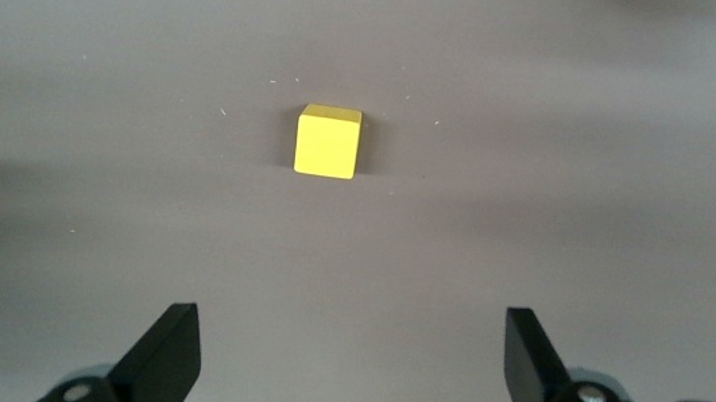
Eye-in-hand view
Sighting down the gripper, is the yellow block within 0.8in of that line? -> no
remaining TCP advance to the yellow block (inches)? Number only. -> 10.5
